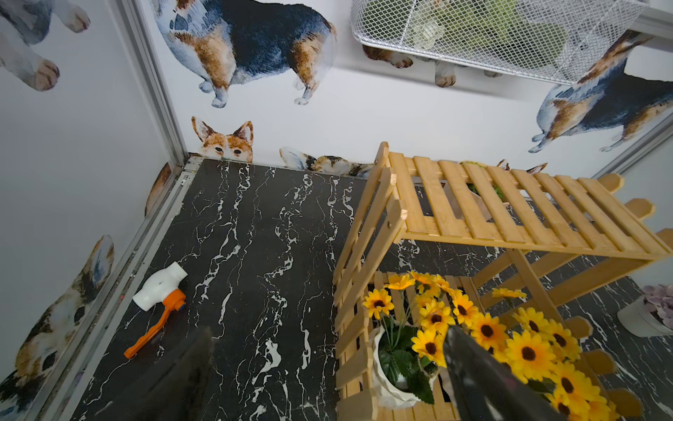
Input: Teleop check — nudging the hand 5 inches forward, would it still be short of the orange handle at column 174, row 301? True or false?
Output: true
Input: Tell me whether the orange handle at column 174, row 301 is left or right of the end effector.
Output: left
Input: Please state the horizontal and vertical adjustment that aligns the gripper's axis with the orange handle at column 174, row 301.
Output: left: 9.4 inches and down: 7.8 inches
